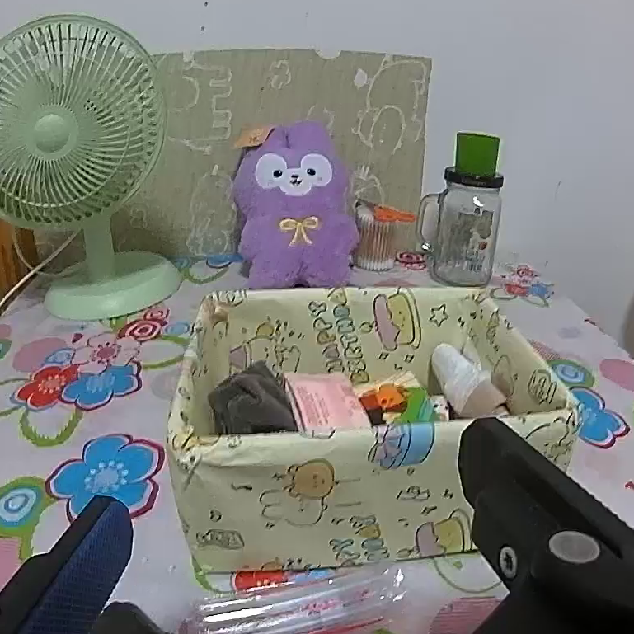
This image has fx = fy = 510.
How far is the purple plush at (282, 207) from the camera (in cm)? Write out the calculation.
Real size ≈ 12.5 cm
Edge pixels: (240, 212), (346, 200)
Apparent size = √((346 − 240)² + (212 − 200)²) = 107 px
Distance from the camera = focal length × real size ÷ apparent size = 510 × 12.5 ÷ 107 = 59.6 cm
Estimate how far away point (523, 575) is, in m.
0.063
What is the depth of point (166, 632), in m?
0.218
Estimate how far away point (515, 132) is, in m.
0.660
